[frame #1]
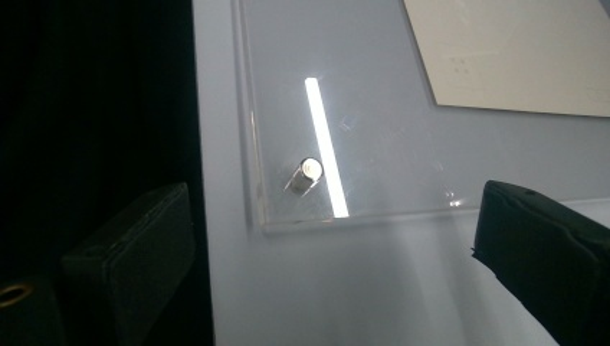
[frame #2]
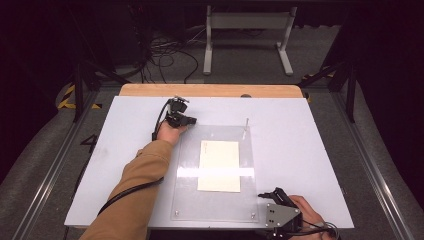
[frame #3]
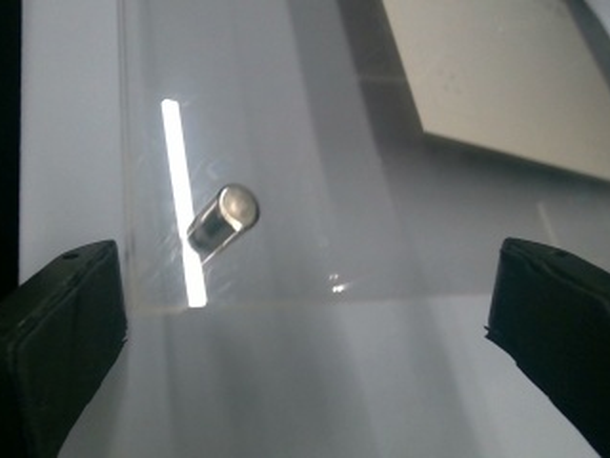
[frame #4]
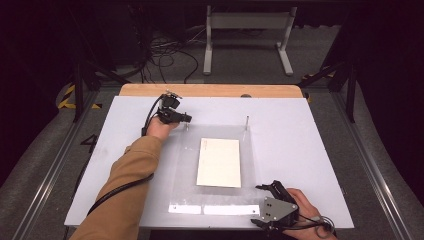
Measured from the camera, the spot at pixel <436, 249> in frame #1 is 14 cm away.
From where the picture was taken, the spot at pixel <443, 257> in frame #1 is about 14 cm away.
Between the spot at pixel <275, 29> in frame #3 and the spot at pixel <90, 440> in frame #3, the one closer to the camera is the spot at pixel <90, 440> in frame #3.
